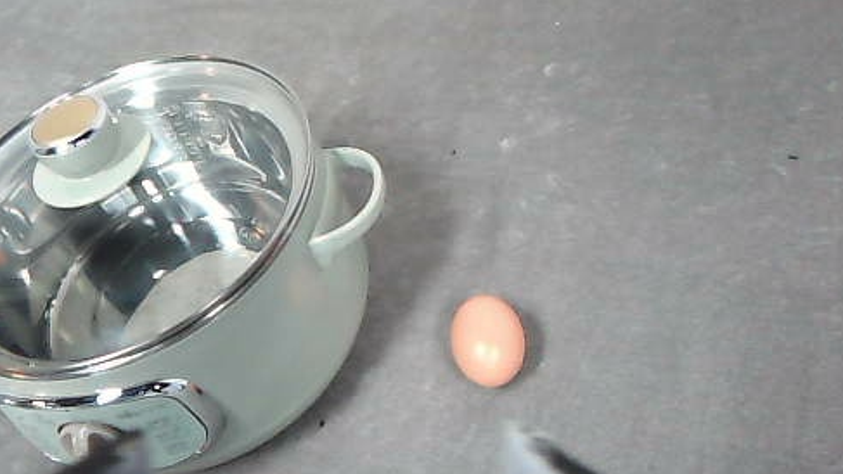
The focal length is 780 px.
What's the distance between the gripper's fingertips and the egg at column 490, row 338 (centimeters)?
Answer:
Estimated at 32.1 centimetres.
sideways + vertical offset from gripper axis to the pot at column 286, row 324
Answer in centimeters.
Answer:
The in-plane displacement from the gripper axis to the pot at column 286, row 324 amounts to 2.9 centimetres to the left and 9.1 centimetres down.
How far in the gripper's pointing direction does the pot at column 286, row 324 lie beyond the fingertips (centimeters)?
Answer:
Around 26.6 centimetres forward.
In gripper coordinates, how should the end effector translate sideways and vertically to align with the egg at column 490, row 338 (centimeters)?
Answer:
It's 8.5 centimetres to the right and 11.0 centimetres down in the gripper's frame.
